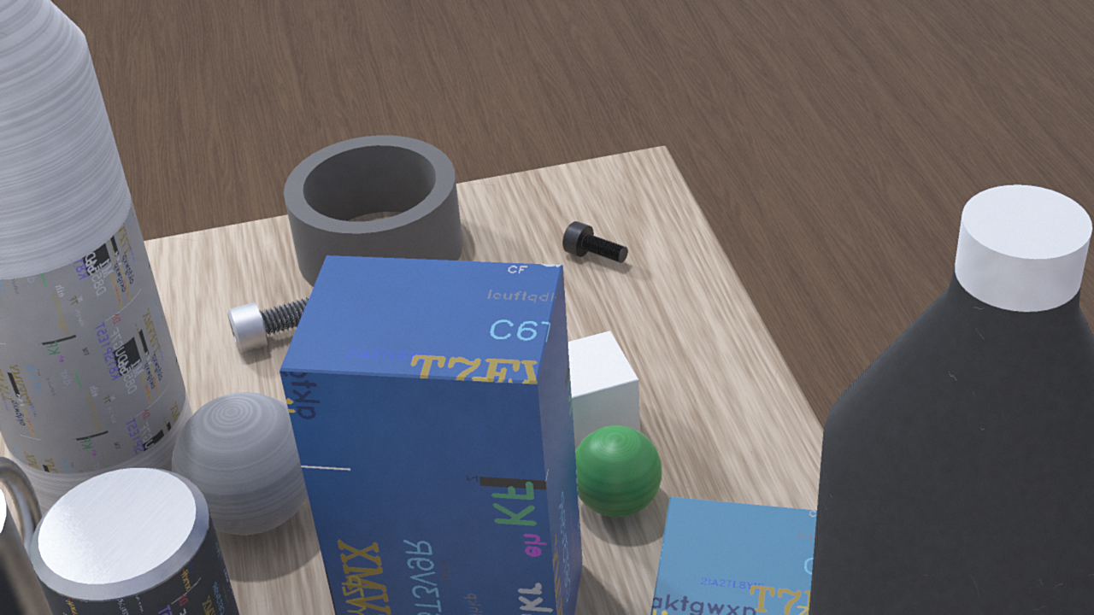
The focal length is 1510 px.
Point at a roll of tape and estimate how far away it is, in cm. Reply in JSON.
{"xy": [373, 189], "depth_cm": 90.8}
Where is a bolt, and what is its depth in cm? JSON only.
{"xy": [586, 242], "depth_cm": 86.2}
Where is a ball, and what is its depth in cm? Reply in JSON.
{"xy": [243, 462], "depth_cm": 67.7}
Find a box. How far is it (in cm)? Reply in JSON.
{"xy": [438, 436], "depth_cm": 55.5}
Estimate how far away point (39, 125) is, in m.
0.596
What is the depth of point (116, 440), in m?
0.697
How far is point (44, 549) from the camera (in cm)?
55.5
